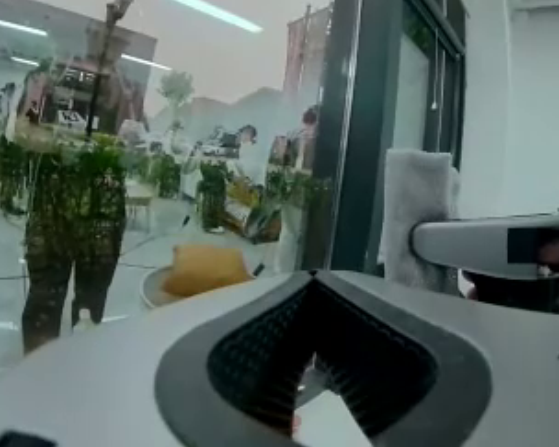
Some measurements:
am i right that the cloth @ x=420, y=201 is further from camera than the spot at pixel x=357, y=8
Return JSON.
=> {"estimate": false}
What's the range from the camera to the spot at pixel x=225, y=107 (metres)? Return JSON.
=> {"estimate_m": 0.667}
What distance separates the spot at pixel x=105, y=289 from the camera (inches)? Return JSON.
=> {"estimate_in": 22.3}
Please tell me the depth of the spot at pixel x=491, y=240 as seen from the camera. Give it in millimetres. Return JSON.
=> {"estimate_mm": 128}
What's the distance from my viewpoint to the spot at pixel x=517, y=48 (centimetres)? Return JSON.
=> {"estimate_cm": 156.6}
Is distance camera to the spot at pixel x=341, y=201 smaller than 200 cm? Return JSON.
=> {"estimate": true}
